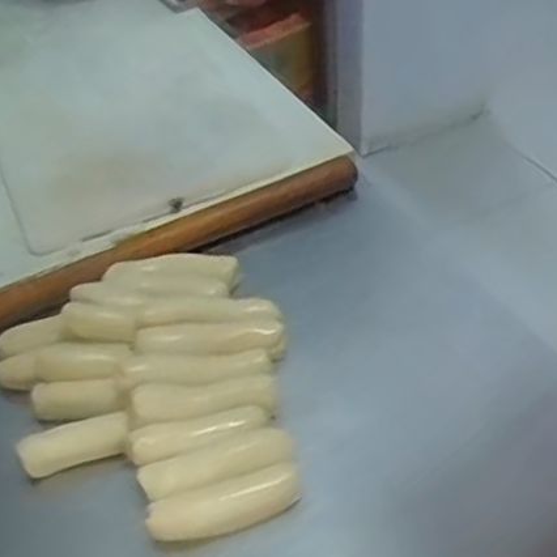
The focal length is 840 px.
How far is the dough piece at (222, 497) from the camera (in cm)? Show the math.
Endpoints: (146, 529), (299, 483)
True span ≈ 10.7 cm
Span in the image = sqrt((299 - 146)^2 + (529 - 483)^2) = 160 px
Distance = focal length * true span / span in the image = 840 * 10.7 / 160 = 56.2 cm
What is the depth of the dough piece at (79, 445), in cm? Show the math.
Endpoints: (19, 461), (129, 425)
True span ≈ 8.4 cm
Span in the image = sqrt((129 - 19)^2 + (461 - 425)^2) = 116 px
Distance = focal length * true span / span in the image = 840 * 8.4 / 116 = 60.8 cm
